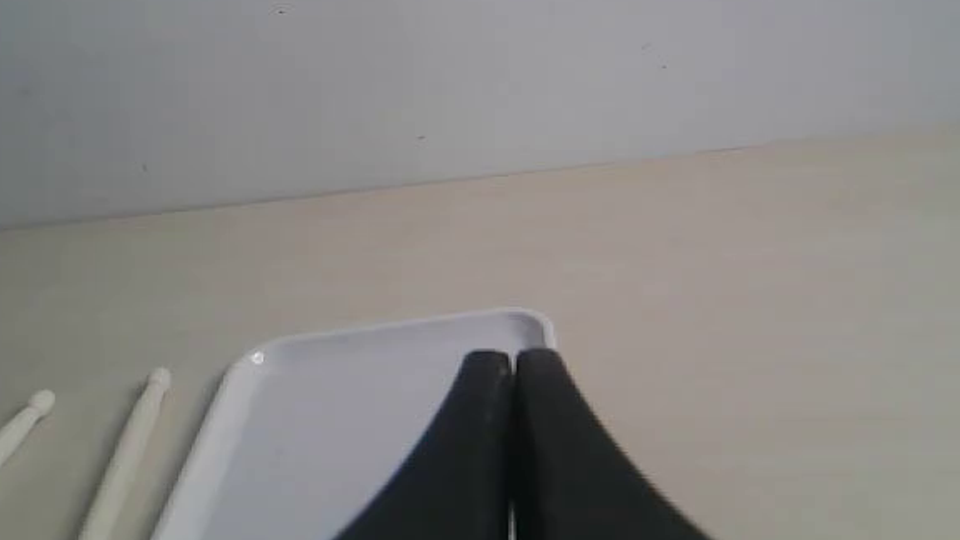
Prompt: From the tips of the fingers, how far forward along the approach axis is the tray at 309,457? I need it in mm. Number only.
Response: 243

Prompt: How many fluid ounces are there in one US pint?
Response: There are 16 US fluid ounces in one US pint.

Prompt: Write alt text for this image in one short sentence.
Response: A black gripper points toward a white tray on a light wooden surface, with two pale sticks to the left.

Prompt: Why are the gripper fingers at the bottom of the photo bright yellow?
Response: They aren't yellow; they're black.

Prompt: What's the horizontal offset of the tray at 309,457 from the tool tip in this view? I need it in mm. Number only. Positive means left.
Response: 98

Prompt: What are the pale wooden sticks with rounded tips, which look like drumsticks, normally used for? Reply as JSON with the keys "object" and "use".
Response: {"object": "drumsticks", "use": "hitting drums to make music"}

